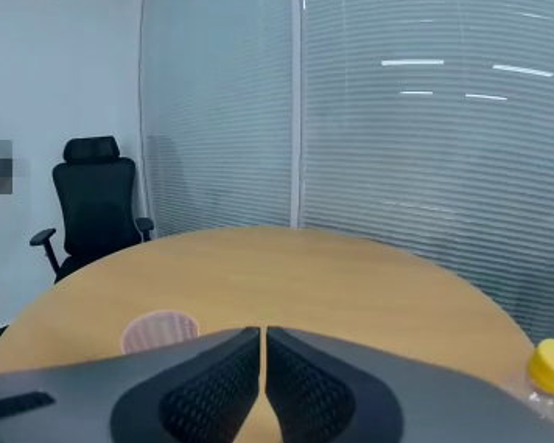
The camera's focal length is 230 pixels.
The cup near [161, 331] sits 260 millimetres from the camera.
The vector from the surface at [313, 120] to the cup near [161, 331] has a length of 785 millimetres.
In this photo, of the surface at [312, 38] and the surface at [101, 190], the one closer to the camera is the surface at [312, 38].
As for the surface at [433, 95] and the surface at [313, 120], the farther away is the surface at [313, 120].
